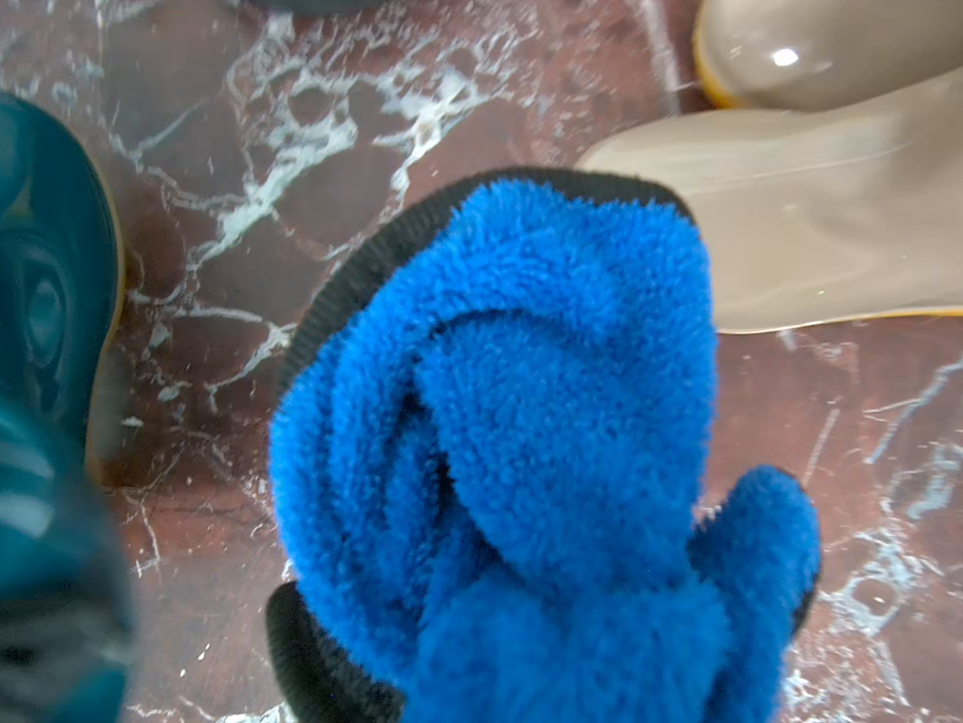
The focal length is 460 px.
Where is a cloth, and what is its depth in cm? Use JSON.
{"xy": [529, 442], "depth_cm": 6.5}
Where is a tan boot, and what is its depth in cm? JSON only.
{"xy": [935, 214], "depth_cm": 14.2}
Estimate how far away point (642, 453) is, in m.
0.064
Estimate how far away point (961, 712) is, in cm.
22.4
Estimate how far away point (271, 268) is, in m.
0.258
